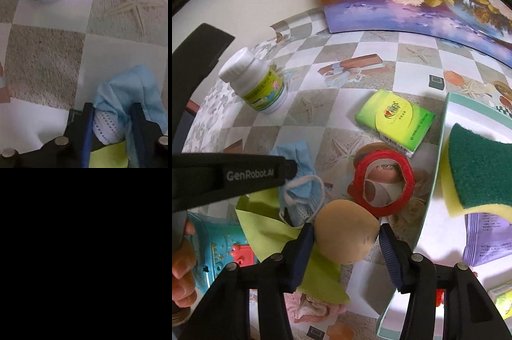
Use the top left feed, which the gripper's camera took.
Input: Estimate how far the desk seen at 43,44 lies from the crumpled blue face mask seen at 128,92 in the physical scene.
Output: 76 millimeters.
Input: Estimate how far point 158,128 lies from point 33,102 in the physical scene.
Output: 98 millimeters.
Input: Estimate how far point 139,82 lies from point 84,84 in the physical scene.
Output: 42 millimeters.
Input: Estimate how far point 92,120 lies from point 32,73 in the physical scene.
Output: 63 millimeters.
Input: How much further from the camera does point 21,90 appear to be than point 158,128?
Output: 51 millimeters.
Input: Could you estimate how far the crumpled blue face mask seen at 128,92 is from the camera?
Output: 118 millimeters.
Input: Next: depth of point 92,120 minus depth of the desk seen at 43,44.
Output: -23 millimeters.
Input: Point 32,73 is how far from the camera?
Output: 139 millimeters.
